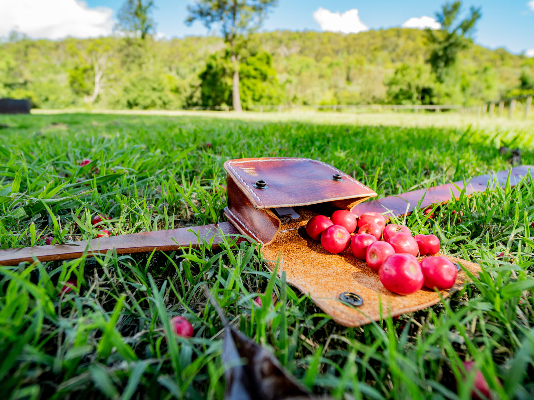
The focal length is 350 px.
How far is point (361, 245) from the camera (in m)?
0.19
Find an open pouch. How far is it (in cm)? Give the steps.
Position in the image: (303, 254)
Edges: (230, 160), (399, 313)
Span in pixels = sqrt((399 - 230)**2 + (313 - 160)**2) = 228 px
Real span ~ 13.1 cm
Depth = focal length * real span / span in pixels = 350 * 13.1 / 228 = 20.1 cm
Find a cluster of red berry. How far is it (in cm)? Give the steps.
Position in the image: (386, 250)
Edges: (311, 218), (454, 280)
Span in pixels = sqrt((454 - 311)**2 + (280 - 218)**2) = 156 px
Real span ~ 8.4 cm
Depth = focal length * real span / span in pixels = 350 * 8.4 / 156 = 18.8 cm
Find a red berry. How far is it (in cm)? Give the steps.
Position in the image: (401, 274)
Edges: (381, 266), (423, 282)
Span in pixels = sqrt((423 - 381)**2 + (282 - 266)**2) = 45 px
Real span ~ 2.0 cm
Depth = focal length * real span / span in pixels = 350 * 2.0 / 45 = 15.6 cm
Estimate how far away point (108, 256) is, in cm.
16.9
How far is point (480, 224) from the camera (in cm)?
23.8
